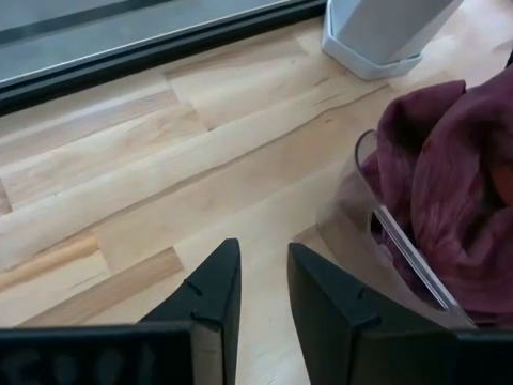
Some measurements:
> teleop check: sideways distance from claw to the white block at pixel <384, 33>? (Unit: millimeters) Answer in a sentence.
The TCP must translate sideways to align with the white block at pixel <384, 33>, by 143 millimeters to the right.
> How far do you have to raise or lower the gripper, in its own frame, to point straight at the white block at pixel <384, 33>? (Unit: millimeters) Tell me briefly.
It's 92 millimeters up.
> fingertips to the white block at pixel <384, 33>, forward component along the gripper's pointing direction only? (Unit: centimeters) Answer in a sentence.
Projected onto the approach axis, the distance from the fingertips to the white block at pixel <384, 33> comes to 30.2 centimeters.
